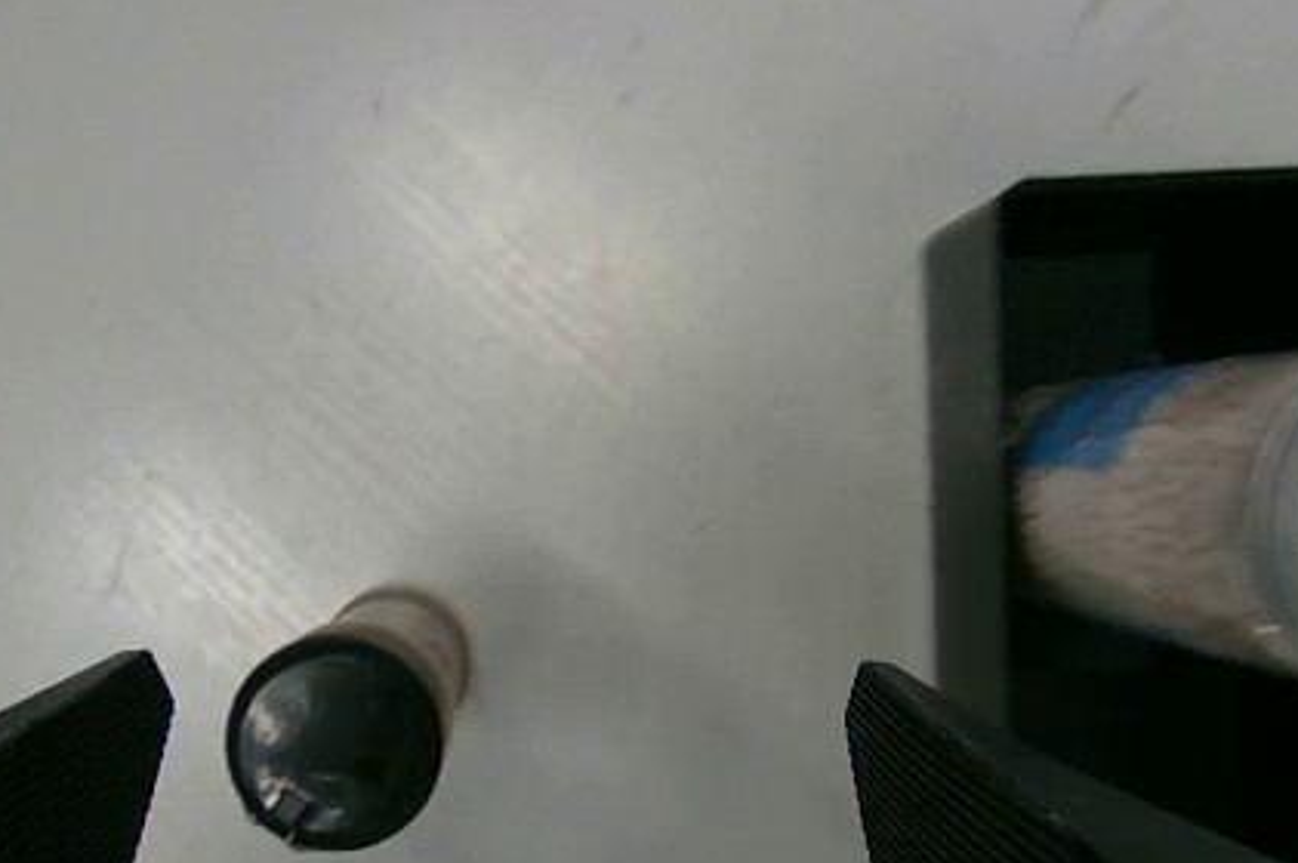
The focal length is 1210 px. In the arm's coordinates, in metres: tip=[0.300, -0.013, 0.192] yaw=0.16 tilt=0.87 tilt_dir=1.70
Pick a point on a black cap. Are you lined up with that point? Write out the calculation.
Black cap: pixel (337, 738)
Going straight down, the gripper lands at: (509, 597)
Offset right in the image ≈ -0.029 m
Offset up in the image ≈ -0.020 m
Image right, in the arm's axes = (cos(yaw), sin(yaw)) = (cos(0.16), sin(0.16)) = (0.987, 0.159)
Image up, in the arm's axes = (-sin(yaw), cos(yaw)) = (-0.159, 0.987)
Move = offset right × image right + offset up × image up = -0.029 × (0.987, 0.159) + (-0.020) × (-0.159, 0.987) = (-0.025, -0.024) m
Target = tip + move = (0.300, -0.013) + (-0.025, -0.024) = (0.275, -0.037) m
Distance to move = √((-0.025)² + (-0.024)²) = 0.035 m
Lined up (within 0.02 m)? 0.035 ≥ 0.02, so no
